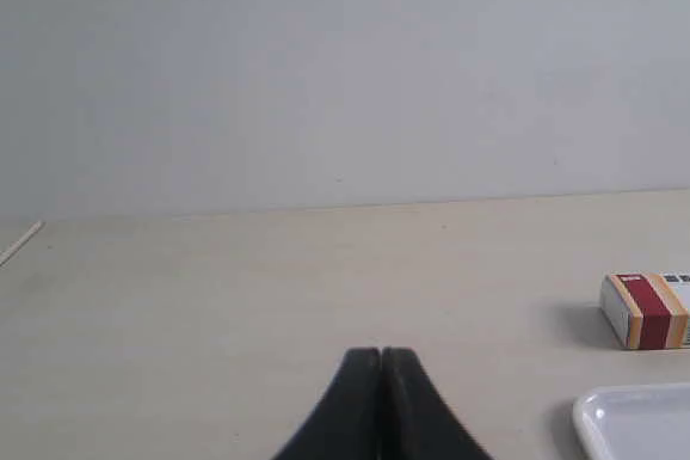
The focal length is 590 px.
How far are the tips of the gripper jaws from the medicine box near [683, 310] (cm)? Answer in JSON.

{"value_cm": 38.0}

